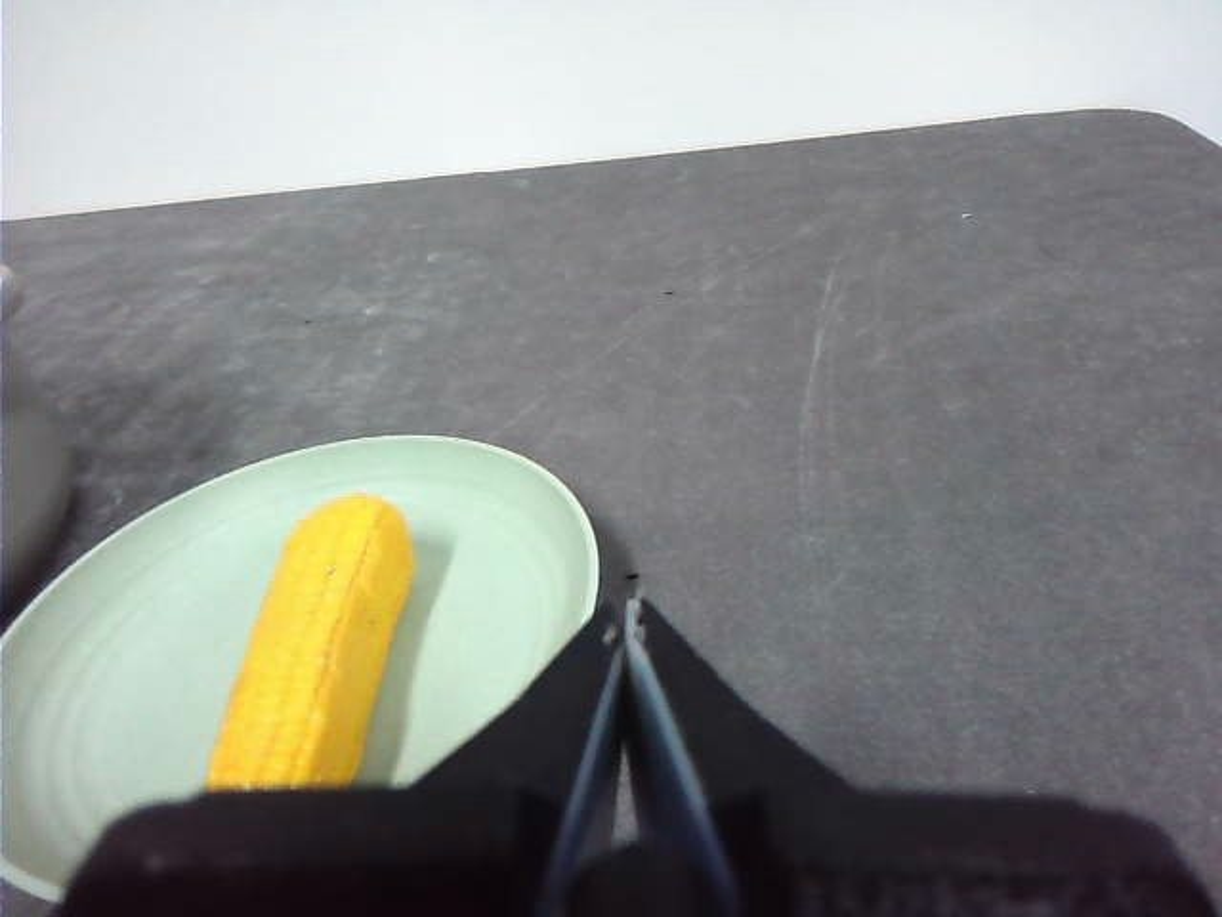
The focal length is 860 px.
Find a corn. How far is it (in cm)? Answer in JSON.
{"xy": [294, 726], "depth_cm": 22.7}
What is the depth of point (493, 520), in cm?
33.5
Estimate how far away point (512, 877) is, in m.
0.055
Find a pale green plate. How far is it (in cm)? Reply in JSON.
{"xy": [121, 660], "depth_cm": 30.3}
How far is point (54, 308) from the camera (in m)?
0.613
